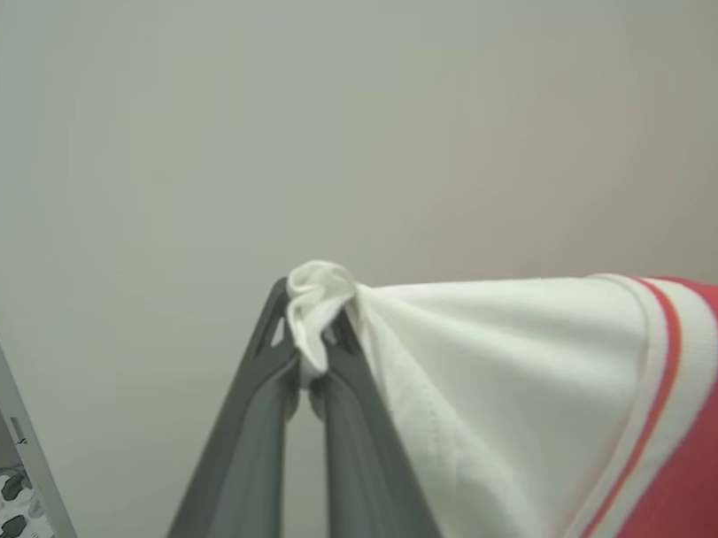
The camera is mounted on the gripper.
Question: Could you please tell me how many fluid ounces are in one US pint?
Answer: There are 16 US fluid ounces in one US pint.

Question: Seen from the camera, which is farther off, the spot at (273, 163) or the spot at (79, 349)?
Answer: spot at (79, 349)

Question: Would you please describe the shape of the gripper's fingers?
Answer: They are long and narrow, tapering towards their tips.

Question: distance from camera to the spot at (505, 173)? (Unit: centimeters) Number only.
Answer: 29.1

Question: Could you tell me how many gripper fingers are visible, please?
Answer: Two fingers

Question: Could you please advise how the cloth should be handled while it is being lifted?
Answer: Please keep a steady grip on the bunched fabric and move it slowly so that it doesn't slip or snag.

